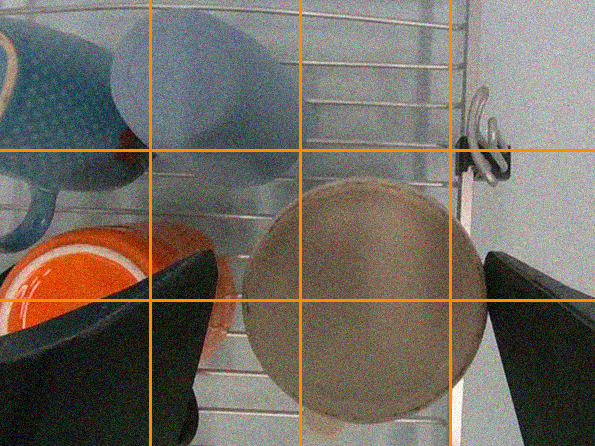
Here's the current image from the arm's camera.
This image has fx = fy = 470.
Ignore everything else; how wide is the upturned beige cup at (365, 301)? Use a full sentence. The breadth of the upturned beige cup at (365, 301) is about 2.9 in.
